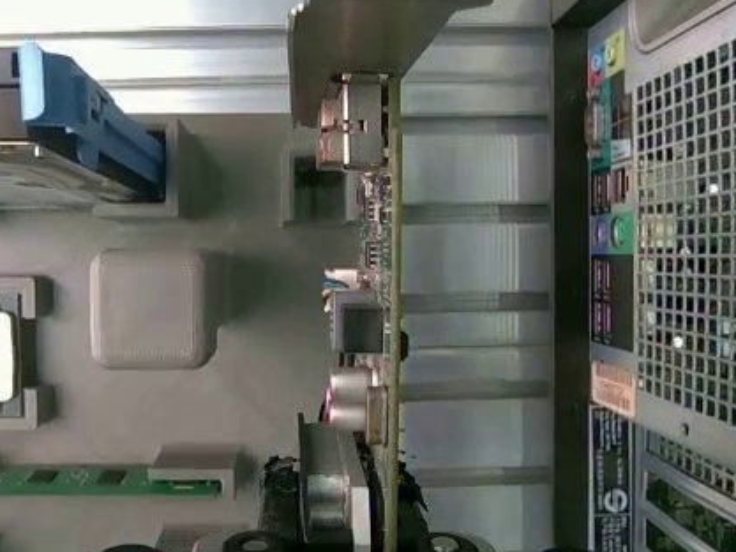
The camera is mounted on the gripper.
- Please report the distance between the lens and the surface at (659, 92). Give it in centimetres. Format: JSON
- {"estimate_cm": 24.6}
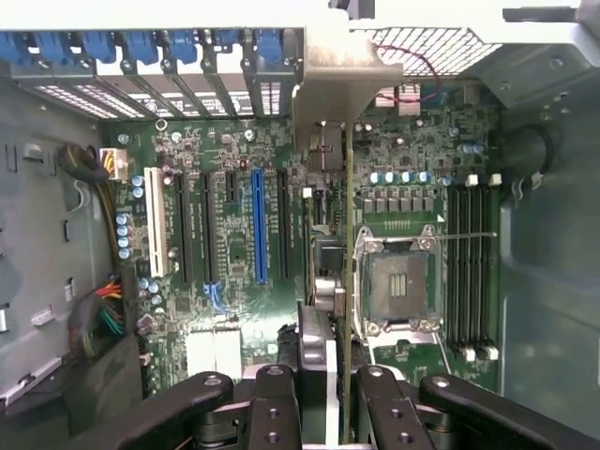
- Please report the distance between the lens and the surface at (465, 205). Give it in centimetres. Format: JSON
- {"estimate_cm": 31.1}
